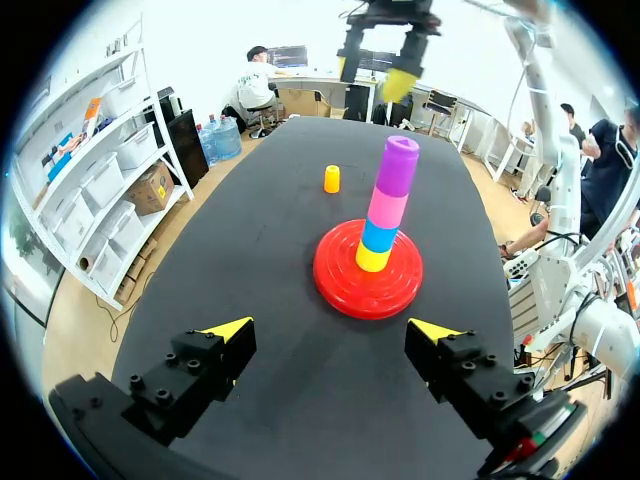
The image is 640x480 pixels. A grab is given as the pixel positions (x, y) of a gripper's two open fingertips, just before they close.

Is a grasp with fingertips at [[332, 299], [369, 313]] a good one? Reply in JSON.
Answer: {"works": false, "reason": "too_narrow"}

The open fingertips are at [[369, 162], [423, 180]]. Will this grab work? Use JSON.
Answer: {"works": true}

